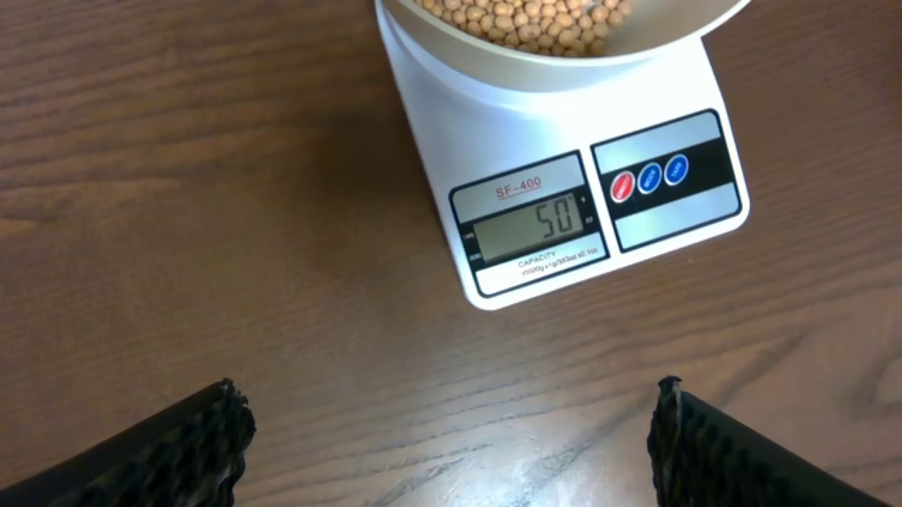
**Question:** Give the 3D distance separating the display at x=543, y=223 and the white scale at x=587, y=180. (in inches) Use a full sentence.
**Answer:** The direct distance between the display at x=543, y=223 and the white scale at x=587, y=180 works out to 1.2 inches.

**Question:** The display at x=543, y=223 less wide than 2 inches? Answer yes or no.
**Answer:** Yes.

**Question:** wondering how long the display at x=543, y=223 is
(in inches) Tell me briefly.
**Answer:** End to end, the display at x=543, y=223 spans about 2.0 inches.

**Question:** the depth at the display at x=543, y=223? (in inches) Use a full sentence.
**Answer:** From the viewpoint of this photo, the display at x=543, y=223 is 8.7 inches away.

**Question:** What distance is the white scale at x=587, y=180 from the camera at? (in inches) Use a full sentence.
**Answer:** In camera coordinates, the white scale at x=587, y=180 has a depth of 8.7 inches.

